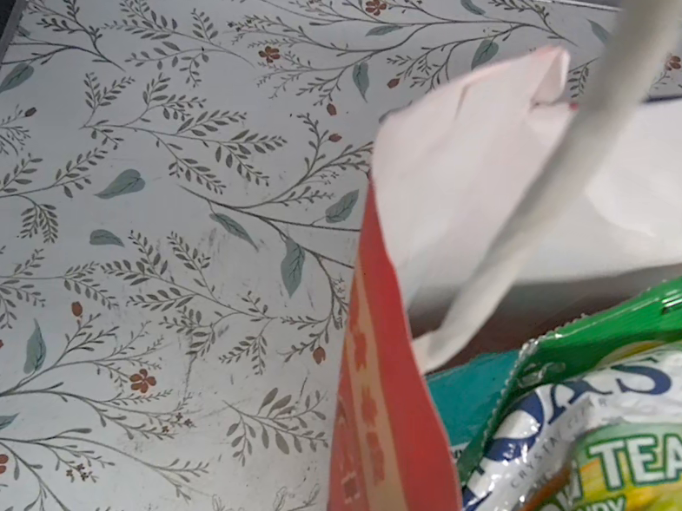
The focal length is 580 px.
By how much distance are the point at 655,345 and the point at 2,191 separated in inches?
16.73

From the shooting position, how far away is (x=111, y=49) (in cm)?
49.0

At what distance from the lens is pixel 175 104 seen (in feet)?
1.52

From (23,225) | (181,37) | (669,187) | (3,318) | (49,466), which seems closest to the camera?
(669,187)

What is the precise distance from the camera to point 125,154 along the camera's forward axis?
0.45m

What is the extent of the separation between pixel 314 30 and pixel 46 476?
1.139 ft

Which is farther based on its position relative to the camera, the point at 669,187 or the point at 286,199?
the point at 286,199

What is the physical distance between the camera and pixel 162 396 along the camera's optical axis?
1.204ft

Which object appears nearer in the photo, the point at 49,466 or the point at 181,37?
the point at 49,466

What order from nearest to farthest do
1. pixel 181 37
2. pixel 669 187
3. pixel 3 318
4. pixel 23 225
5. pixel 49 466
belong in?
pixel 669 187, pixel 49 466, pixel 3 318, pixel 23 225, pixel 181 37

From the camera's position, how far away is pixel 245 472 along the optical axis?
34.3 centimetres

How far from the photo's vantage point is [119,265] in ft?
1.34

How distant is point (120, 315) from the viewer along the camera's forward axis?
39.3 centimetres

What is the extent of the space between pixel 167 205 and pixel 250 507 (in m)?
0.20

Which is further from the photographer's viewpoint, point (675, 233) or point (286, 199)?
point (286, 199)

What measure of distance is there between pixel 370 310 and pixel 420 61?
40.9 centimetres

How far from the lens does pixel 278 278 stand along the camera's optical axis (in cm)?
39.8

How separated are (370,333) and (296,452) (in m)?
0.27

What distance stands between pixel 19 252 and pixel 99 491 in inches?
6.30

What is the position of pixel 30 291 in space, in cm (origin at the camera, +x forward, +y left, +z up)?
(40.4, 19.2, -2.6)

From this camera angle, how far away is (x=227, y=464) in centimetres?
34.6

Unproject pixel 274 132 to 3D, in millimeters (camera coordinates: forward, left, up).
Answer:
(450, 44, 79)

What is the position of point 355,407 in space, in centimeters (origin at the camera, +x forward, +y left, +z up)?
(10.3, -0.3, -2.6)
